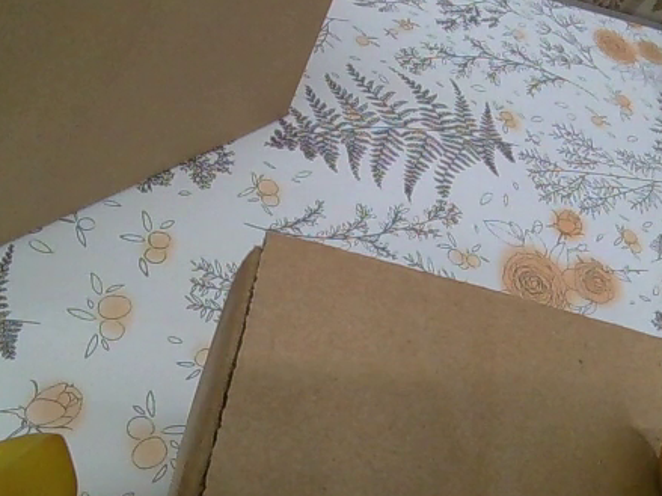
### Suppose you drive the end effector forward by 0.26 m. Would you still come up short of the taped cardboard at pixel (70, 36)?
Nope

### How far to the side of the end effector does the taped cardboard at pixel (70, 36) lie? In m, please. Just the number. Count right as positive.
-0.086

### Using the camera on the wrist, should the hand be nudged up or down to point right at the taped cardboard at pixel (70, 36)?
up

